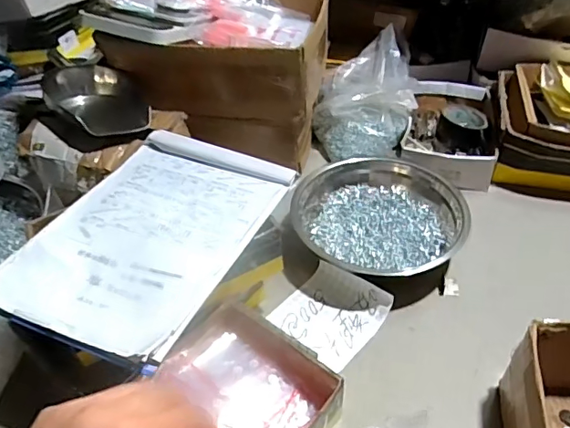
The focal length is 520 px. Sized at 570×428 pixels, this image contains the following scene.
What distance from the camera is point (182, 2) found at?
84.3 cm

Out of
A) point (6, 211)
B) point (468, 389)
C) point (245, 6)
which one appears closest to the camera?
point (468, 389)

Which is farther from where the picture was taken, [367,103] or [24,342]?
[367,103]

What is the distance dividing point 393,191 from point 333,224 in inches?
5.17

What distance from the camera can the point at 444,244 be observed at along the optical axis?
741 mm

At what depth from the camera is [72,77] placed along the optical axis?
2.668ft

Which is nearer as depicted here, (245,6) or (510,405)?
(510,405)

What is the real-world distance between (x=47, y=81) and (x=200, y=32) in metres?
0.236

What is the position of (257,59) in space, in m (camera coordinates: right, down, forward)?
(-0.039, -0.223, 0.757)

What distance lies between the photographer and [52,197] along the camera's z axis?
74.0cm

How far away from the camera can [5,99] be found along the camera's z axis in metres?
0.882

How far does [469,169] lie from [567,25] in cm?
34.9

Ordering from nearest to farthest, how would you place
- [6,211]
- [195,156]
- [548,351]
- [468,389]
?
[548,351] → [468,389] → [195,156] → [6,211]

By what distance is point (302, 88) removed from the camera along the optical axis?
0.778 m

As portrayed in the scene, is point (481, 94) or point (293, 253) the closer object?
point (293, 253)

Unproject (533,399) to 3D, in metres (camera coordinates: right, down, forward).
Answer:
(0.235, 0.175, 0.475)

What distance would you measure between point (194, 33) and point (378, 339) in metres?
0.533

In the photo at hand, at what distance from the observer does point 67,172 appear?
0.725 m

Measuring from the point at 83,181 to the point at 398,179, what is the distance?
17.45 inches

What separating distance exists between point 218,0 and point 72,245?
507 mm

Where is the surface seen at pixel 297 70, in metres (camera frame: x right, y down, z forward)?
(0.019, -0.209, 0.758)

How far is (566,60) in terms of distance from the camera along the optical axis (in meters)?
0.903

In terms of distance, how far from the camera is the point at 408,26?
3.432 feet
